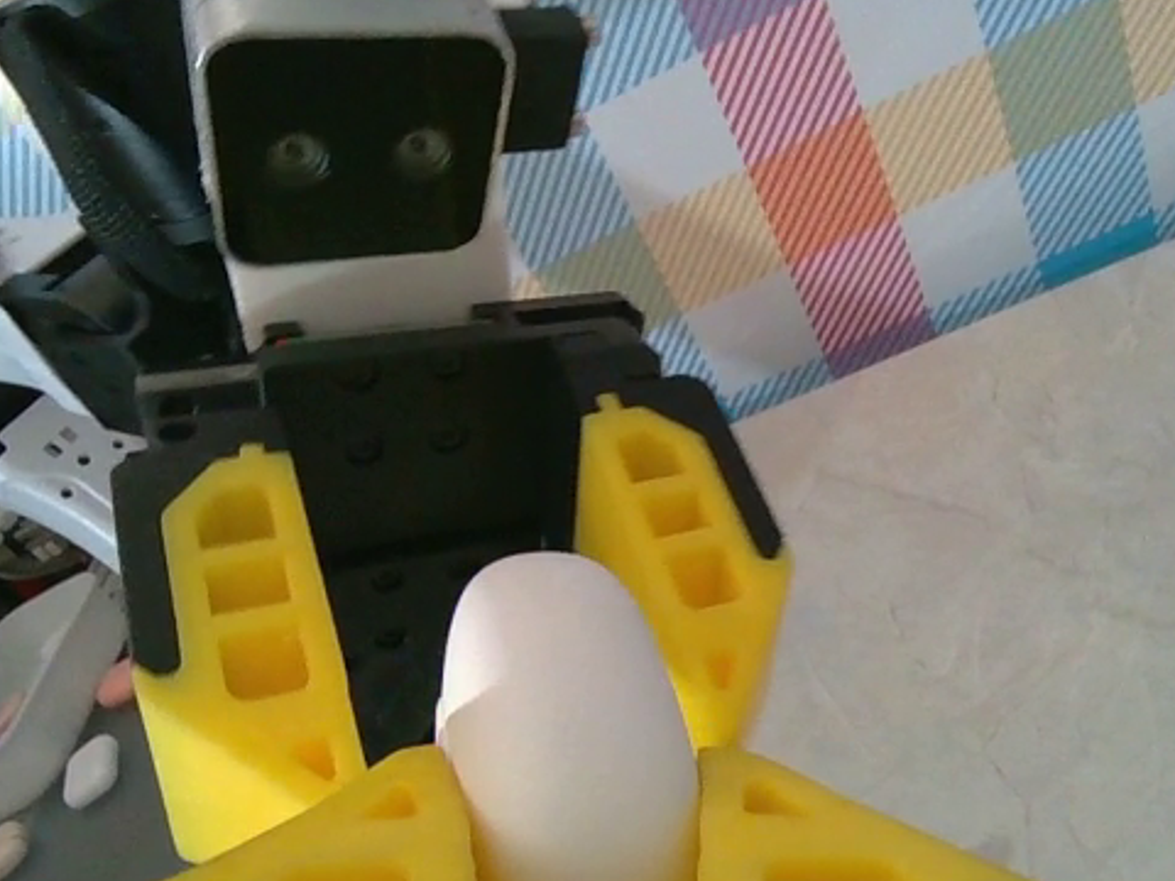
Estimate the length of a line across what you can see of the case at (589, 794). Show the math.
Physical size ≈ 2.0 cm
Opposite edges: (466, 794), (698, 794)
Apparent size = 698 - 466 = 232 px
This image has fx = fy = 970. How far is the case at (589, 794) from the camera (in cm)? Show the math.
Distance from the camera = focal length · physical size / apparent size = 970 · 2.0 / 232 = 8.4 cm
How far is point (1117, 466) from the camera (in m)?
0.540
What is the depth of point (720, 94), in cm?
65.5
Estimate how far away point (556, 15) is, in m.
0.148
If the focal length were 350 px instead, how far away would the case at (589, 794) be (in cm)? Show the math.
Distance from the camera = focal length · physical size / apparent size = 350 · 2.0 / 232 = 3.0 cm
